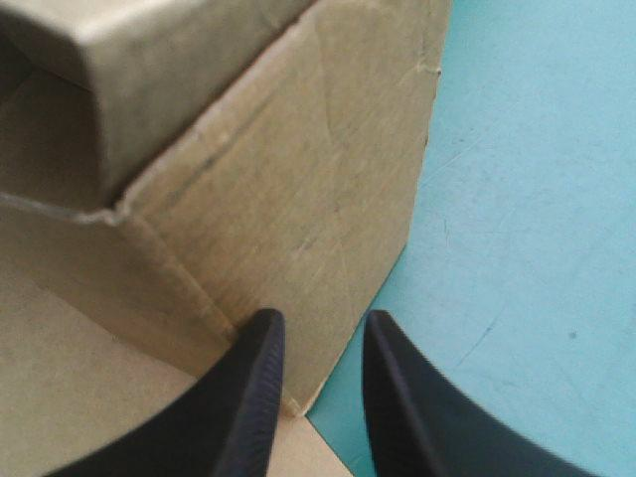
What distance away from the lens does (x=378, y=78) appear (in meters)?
0.12

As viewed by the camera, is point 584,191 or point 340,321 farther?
point 584,191

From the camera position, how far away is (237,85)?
75 millimetres

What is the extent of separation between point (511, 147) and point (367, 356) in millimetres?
203

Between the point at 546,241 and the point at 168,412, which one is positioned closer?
the point at 168,412

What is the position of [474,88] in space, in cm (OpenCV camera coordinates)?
(9.3, -7.5, 29.1)

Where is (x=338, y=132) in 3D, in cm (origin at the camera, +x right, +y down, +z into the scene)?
(0.5, -1.9, 11.1)

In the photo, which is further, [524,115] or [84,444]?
[524,115]

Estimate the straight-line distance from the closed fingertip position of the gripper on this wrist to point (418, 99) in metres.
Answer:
0.08

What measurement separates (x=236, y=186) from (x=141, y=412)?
7.47 inches

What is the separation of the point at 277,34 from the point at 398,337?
0.06m

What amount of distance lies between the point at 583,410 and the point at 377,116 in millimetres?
178

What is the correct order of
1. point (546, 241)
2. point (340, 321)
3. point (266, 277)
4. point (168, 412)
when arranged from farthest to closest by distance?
point (546, 241) → point (340, 321) → point (266, 277) → point (168, 412)

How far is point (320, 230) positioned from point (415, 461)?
7.2 cm

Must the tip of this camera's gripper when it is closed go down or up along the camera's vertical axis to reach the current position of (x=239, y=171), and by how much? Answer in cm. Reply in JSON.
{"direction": "up", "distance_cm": 4.0}

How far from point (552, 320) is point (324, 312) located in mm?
126

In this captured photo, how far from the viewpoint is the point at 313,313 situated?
0.534 feet

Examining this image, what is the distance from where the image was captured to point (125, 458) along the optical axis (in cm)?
6.1

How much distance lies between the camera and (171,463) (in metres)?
0.06

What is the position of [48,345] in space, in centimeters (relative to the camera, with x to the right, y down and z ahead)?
(-13.7, 6.6, 25.2)

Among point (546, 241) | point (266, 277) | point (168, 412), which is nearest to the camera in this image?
point (168, 412)

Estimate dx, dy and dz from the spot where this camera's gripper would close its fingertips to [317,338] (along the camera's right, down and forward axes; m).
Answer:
(-0.001, 0.014, 0.062)

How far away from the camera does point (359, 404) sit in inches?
9.01

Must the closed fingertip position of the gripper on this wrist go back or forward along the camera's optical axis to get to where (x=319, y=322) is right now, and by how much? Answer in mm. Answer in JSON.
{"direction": "forward", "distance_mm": 53}

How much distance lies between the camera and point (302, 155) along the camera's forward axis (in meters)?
0.10

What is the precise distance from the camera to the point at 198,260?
0.289 ft

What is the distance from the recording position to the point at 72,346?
0.822 feet
